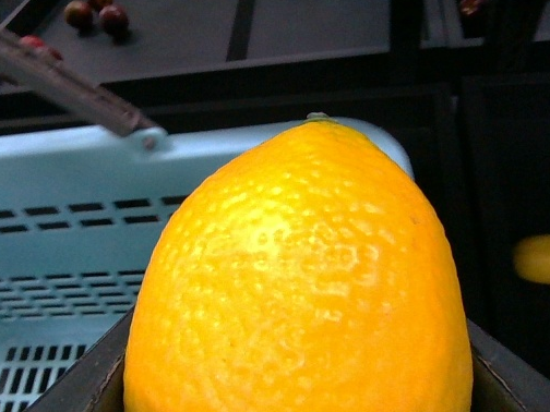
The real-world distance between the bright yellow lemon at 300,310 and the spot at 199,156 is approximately 17.7 cm.
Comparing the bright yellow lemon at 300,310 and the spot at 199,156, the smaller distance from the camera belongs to the bright yellow lemon at 300,310.
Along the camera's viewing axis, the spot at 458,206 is 55.1 cm out.
